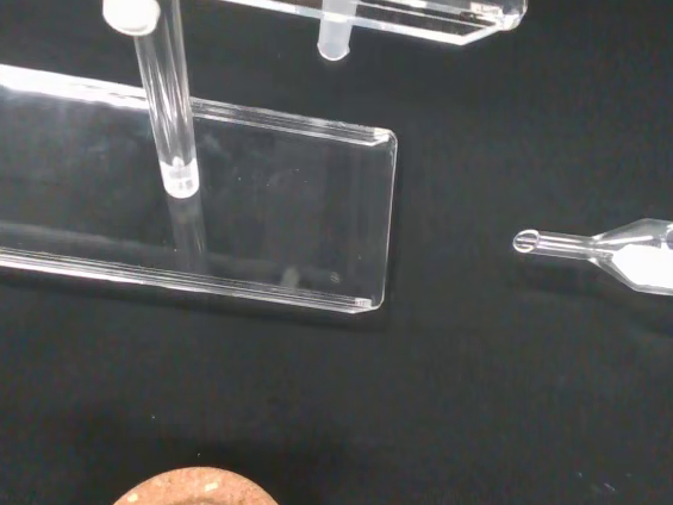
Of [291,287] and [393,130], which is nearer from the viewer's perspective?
[291,287]

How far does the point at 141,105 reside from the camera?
0.355m

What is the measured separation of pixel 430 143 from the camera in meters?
0.368

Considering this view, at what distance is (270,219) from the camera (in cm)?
34.0

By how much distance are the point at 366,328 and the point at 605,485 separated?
122 millimetres

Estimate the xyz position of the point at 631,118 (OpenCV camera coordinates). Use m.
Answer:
(0.158, -0.072, 0.389)

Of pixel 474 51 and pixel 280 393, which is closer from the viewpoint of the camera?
pixel 280 393

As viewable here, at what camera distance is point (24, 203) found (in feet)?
1.076

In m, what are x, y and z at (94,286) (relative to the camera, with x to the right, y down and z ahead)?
(-0.104, 0.015, 0.318)

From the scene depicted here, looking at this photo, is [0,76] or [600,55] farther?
[600,55]

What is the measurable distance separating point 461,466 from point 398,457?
0.027m

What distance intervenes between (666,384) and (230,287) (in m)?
0.204

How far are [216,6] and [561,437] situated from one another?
27.2 centimetres

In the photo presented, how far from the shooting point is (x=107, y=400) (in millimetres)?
301

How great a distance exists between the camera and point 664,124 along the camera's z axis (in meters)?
0.391

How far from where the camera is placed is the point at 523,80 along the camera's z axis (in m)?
0.390

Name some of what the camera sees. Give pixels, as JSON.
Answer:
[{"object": "small glass scoop", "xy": [643, 254]}]

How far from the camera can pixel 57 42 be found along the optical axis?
14.24 inches
